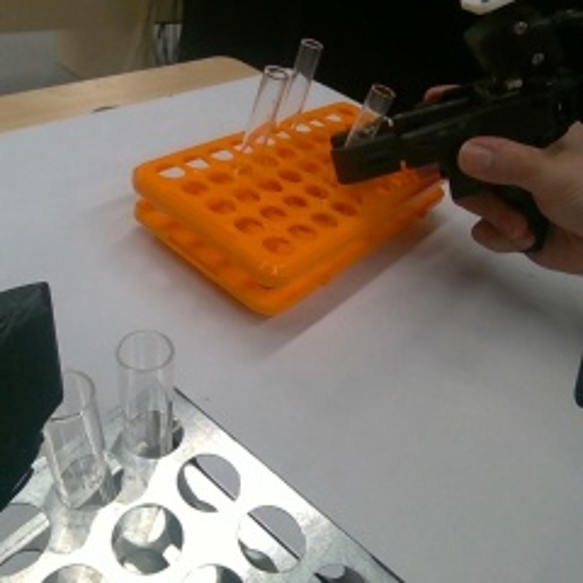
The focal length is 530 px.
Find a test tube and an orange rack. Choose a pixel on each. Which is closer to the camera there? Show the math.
Test tube: pixel (146, 346), depth ≈ 14.4 cm
Orange rack: pixel (253, 212), depth ≈ 31.1 cm
Comparison: 14.4 < 31.1
Closer to the camera: test tube
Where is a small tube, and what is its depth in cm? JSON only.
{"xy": [309, 47], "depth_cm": 35.3}
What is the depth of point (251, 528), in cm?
14.7
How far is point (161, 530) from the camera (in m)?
0.14
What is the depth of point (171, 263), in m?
0.34
